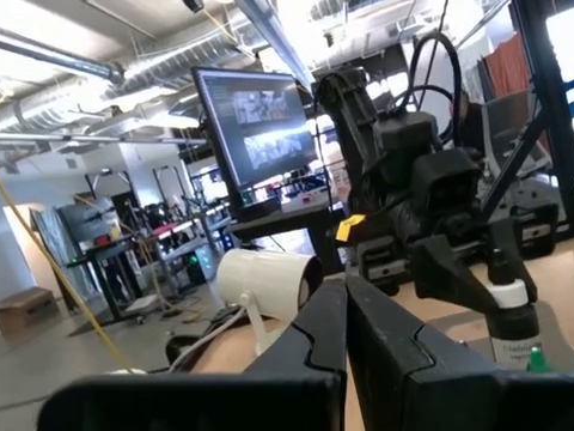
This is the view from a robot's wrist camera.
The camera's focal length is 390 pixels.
true distance the spot at pixel (97, 381) to the spot at pixel (178, 278) = 509 centimetres.
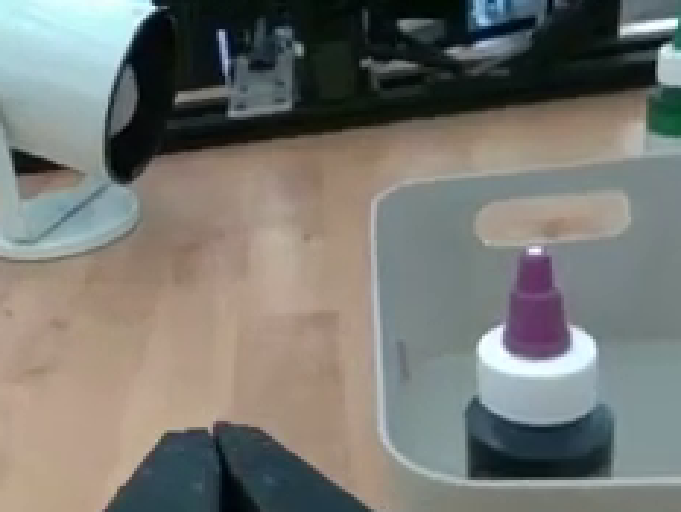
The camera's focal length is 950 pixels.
true distance the spot at pixel (451, 162) to the spot at pixel (68, 484) = 38 centimetres.
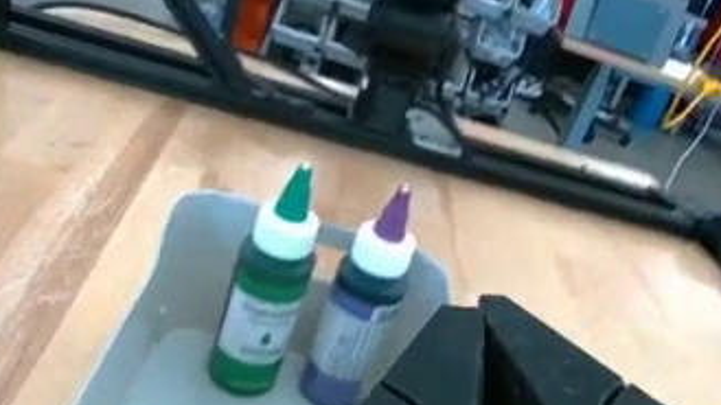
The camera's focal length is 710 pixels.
true distance the spot at pixel (538, 184) to the spot at pixel (104, 145) = 40 centimetres.
